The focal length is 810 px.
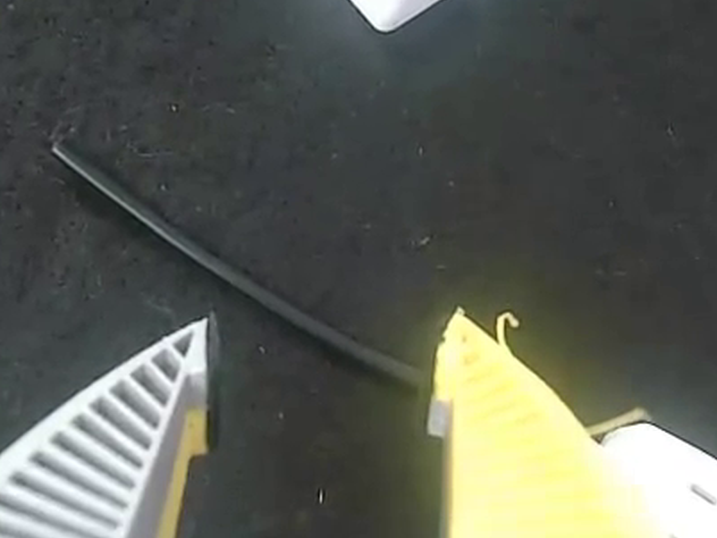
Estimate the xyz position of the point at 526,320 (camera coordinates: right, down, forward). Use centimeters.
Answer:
(3.9, 1.2, 19.5)

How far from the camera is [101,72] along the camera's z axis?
0.599ft

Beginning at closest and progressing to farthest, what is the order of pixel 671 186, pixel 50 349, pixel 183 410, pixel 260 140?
pixel 183 410 → pixel 50 349 → pixel 260 140 → pixel 671 186

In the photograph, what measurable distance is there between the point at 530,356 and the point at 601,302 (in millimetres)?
24

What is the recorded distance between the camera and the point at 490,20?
0.22 metres

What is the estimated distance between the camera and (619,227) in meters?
0.21

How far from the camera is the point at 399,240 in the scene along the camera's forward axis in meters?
0.19

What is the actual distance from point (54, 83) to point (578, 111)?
0.432ft

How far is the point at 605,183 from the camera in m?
0.21

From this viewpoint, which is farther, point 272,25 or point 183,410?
point 272,25

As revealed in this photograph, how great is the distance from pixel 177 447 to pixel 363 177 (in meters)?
0.10

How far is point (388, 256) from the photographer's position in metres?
0.19

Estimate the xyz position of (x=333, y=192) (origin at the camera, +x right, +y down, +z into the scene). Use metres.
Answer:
(-0.006, -0.018, 0.190)

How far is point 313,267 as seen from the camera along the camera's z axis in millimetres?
184

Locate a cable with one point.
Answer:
(229, 276)

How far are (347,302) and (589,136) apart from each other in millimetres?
81

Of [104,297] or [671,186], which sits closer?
[104,297]

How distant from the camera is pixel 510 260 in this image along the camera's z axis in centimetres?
19.8
